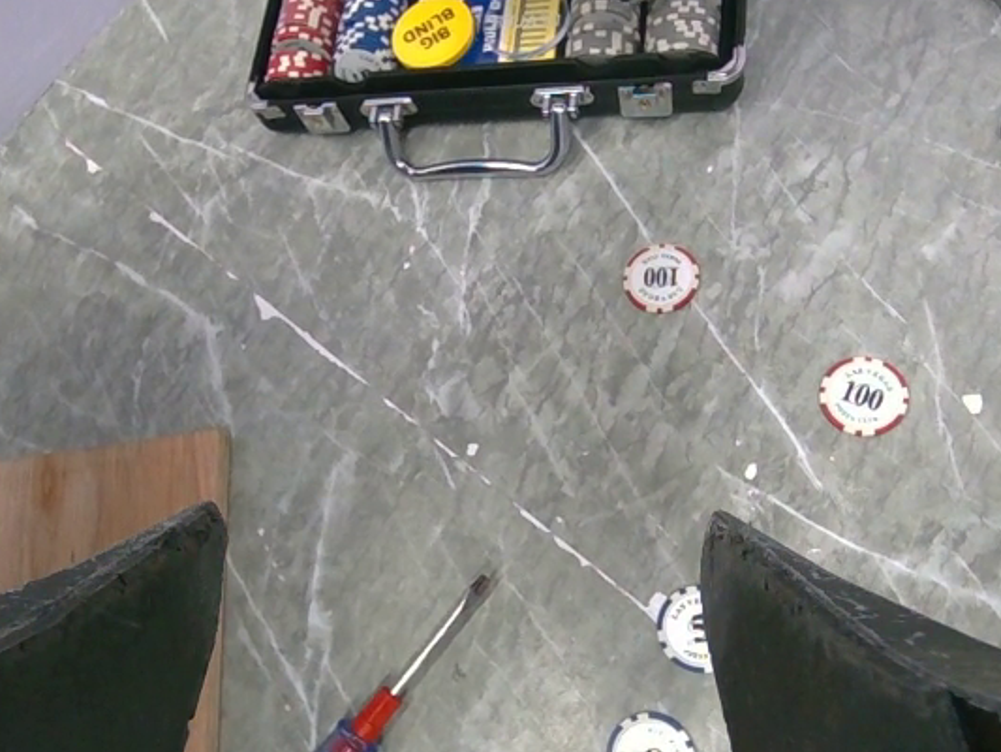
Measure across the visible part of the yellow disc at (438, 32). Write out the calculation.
Real size ≈ 4.8 cm
Endpoints: (393, 39), (473, 27)
Size in pixels = sqrt((473 - 393)^2 + (39 - 27)^2) = 81 px
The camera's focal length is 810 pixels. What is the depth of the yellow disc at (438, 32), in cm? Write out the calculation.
Depth = focal length * real size / size in pixels = 810 * 4.8 / 81 = 48.0 cm
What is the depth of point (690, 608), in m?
0.382
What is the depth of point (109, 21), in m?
0.607
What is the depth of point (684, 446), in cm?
40.7
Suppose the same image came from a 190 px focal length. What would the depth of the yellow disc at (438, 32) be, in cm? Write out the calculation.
Depth = focal length * real size / size in pixels = 190 * 4.8 / 81 = 11.3 cm
